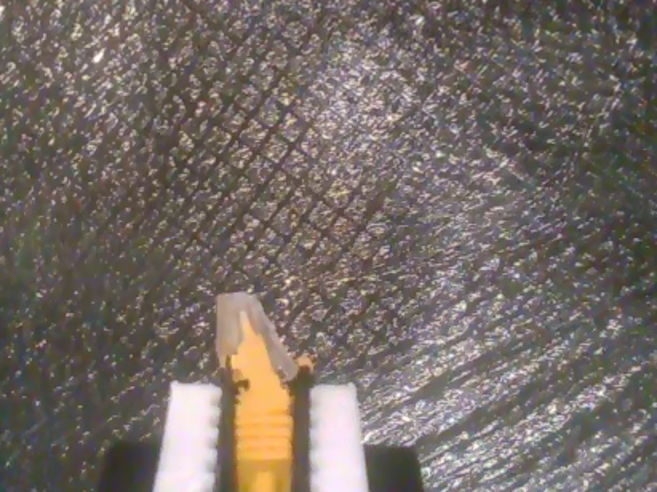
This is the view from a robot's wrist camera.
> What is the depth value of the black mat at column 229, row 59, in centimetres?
around 33 centimetres
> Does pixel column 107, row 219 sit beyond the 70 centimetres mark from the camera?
no
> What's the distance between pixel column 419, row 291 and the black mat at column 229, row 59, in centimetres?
around 10 centimetres
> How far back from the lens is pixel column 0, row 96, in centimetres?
around 33 centimetres
